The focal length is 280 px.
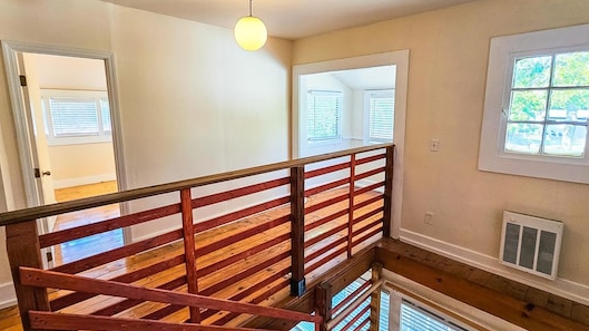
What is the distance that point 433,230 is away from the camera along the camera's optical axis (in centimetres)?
289

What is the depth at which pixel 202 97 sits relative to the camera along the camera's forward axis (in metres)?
3.18

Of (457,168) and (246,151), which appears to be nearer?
(457,168)

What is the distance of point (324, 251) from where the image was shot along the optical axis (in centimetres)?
253

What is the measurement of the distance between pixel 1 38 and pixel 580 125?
169 inches

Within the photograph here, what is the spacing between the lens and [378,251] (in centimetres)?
299

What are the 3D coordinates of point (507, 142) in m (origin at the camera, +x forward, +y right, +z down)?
(2.35, 1.80, -0.20)

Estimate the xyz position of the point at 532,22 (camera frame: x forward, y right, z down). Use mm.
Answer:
(2094, 1848, -1108)

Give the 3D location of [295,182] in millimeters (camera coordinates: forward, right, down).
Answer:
(2073, 10, 117)

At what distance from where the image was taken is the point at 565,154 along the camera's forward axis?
6.91 feet

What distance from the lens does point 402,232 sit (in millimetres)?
3107

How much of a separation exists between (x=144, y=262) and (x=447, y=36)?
358 centimetres

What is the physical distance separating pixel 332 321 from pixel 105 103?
605 cm

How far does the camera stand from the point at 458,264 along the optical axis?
268 centimetres

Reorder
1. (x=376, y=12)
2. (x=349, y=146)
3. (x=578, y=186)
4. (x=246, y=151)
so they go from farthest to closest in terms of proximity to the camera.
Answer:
1. (x=349, y=146)
2. (x=246, y=151)
3. (x=376, y=12)
4. (x=578, y=186)

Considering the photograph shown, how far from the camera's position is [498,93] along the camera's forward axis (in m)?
2.31

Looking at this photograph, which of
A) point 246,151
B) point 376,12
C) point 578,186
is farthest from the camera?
point 246,151

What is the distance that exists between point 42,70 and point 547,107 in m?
7.04

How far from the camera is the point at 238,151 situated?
3.64 metres

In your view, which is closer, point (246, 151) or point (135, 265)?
point (135, 265)

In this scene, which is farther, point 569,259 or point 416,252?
point 416,252

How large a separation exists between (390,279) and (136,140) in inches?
116

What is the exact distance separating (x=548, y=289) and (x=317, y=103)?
3.45 meters
